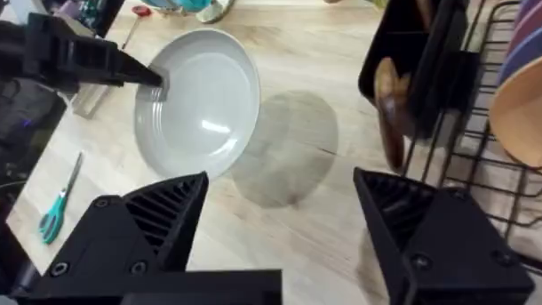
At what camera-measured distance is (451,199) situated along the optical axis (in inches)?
5.55

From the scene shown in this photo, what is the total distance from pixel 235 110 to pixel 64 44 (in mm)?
186

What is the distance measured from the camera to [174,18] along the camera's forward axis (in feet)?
2.553

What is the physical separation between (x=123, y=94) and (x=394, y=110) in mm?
745

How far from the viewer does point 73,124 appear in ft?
2.834

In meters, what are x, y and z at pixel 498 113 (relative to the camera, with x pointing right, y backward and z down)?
(0.197, -0.278, -0.034)

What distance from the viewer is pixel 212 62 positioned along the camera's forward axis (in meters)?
0.378

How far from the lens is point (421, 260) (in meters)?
0.114

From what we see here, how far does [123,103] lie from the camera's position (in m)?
0.765

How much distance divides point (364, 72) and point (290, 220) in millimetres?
224

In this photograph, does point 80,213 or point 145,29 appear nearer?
point 80,213

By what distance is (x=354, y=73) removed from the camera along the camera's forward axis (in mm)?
463

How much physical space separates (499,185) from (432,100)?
0.375ft

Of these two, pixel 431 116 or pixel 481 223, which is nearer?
pixel 481 223

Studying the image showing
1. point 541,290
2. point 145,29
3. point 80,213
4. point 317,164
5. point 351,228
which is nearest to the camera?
point 541,290

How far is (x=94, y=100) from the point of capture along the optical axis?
0.825m

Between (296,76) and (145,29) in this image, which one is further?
(145,29)

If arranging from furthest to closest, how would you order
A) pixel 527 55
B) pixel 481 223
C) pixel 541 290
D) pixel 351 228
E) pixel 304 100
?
pixel 304 100 → pixel 351 228 → pixel 541 290 → pixel 527 55 → pixel 481 223

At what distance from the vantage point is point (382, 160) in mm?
400

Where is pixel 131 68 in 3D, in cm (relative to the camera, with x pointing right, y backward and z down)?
(-15.6, -36.5, -9.5)

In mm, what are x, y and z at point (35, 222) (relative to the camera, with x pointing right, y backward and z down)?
(-572, -802, 171)

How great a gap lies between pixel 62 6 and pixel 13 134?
173.4 cm

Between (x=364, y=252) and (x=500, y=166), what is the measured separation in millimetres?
170
